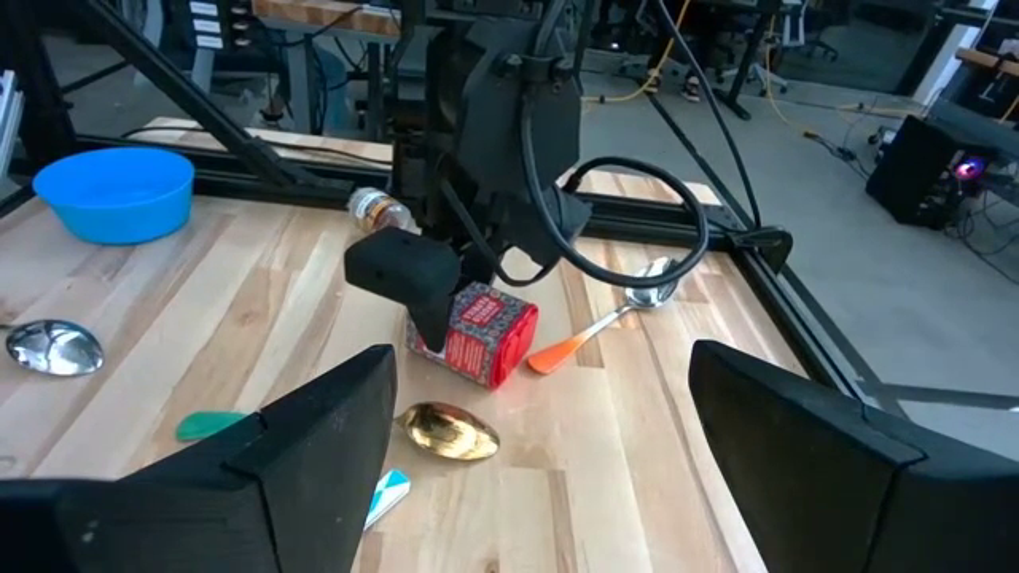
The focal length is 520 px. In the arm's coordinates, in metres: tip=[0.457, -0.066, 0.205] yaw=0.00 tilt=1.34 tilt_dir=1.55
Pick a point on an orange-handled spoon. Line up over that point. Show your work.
Orange-handled spoon: at (550, 357)
Going straight down, the gripper lands: below the image
Error right in the image ≈ 0.044 m
Error up in the image ≈ 0.235 m
Image right, in the arm's axes = (cos(yaw), sin(yaw)) = (cos(0.00), sin(0.00)) = (1.000, 0.000)
Image up, in the arm's axes = (-sin(yaw), cos(yaw)) = (0.000, 1.000)
Move = error right × image right + error up × image up = 0.044 × (1.000, 0.000) + 0.235 × (0.000, 1.000) = (0.044, 0.235) m
New position = tip + move = (0.457, -0.066) + (0.044, 0.235) = (0.501, 0.169) m
Distance to move = √(0.044² + 0.235²) = 0.239 m
Already lined up (within 0.02 m)? 0.239 ≥ 0.02, so no
